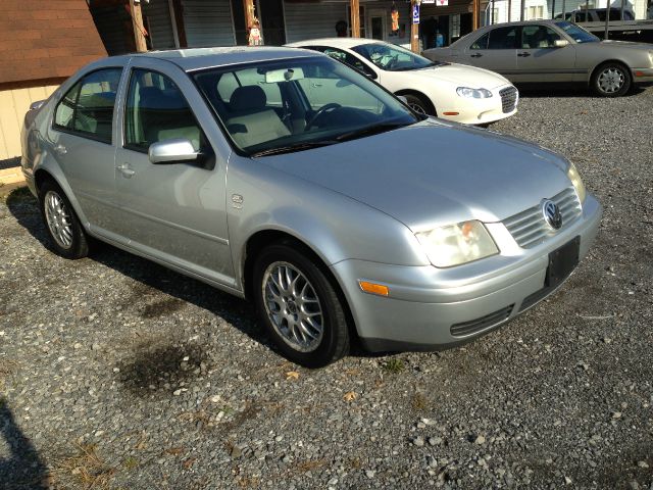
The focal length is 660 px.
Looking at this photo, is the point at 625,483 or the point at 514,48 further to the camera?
the point at 514,48

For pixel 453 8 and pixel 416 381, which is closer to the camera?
pixel 416 381

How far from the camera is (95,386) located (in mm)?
3646

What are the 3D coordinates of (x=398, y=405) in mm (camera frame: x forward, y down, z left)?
(3236, 788, -353)

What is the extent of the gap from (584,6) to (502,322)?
34094 millimetres

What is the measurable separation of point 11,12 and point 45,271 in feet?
22.6

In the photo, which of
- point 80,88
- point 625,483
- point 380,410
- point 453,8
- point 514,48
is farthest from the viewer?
point 453,8

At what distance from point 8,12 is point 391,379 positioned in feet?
32.2

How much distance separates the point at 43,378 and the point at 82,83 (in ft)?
7.93

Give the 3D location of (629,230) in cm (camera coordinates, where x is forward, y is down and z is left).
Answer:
(528, -12, -242)

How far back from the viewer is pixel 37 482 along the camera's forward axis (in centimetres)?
288

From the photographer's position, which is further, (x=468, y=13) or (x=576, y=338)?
(x=468, y=13)

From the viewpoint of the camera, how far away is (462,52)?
43.7 ft

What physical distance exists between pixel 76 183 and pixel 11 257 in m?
1.36

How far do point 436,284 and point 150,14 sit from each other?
19.2 meters

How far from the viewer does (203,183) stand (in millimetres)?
3783

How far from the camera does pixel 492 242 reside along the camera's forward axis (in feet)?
10.2

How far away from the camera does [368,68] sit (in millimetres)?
9992

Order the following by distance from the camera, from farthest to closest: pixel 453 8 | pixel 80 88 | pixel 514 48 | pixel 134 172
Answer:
pixel 453 8 > pixel 514 48 > pixel 80 88 > pixel 134 172

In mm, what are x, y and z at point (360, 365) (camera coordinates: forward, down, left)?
(3602, 660, -187)

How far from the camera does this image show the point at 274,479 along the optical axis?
2797 mm

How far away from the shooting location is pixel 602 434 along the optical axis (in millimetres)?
2900

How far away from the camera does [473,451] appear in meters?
2.86
